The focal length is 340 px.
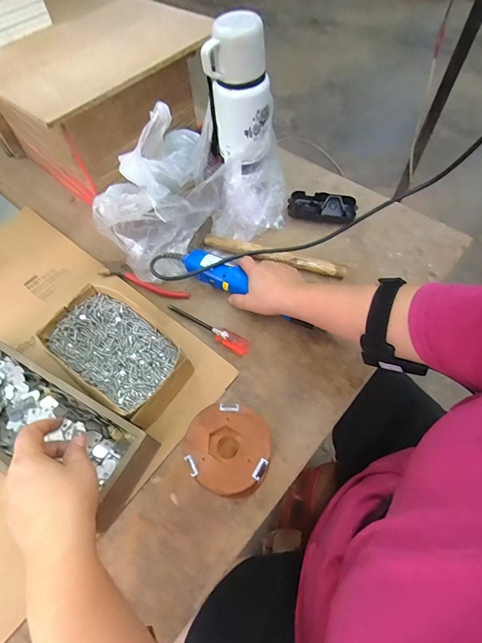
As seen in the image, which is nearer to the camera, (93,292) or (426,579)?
(426,579)

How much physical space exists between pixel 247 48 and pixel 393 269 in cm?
34.6

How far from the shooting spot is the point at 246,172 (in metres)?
0.499

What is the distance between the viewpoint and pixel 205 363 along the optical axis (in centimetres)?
44.2

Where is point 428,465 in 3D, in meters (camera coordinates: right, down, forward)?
(0.130, 0.100, 0.233)

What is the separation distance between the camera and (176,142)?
20.79 inches

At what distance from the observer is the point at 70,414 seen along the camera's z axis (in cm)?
38.9

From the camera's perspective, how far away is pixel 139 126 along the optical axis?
0.515 m

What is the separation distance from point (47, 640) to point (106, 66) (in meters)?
0.598

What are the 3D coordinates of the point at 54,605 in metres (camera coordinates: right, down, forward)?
(-0.114, 0.173, 0.205)

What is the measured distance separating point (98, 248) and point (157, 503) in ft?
1.320

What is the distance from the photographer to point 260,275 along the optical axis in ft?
1.434

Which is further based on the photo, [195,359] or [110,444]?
[195,359]

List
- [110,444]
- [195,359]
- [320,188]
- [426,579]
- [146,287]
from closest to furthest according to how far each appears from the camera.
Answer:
[426,579] < [110,444] < [195,359] < [146,287] < [320,188]

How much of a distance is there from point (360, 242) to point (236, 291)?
22.8 cm

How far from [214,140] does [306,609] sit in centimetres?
59.9

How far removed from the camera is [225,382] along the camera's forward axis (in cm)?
43.0

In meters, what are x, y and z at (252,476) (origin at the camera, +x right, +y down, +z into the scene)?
(0.010, 0.136, 0.295)

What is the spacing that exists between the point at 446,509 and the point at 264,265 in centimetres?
32.5

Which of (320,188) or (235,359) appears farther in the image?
(320,188)

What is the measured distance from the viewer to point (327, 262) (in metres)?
0.509

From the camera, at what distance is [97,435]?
0.370 m

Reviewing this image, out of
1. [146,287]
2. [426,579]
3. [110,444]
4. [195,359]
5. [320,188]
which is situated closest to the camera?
[426,579]
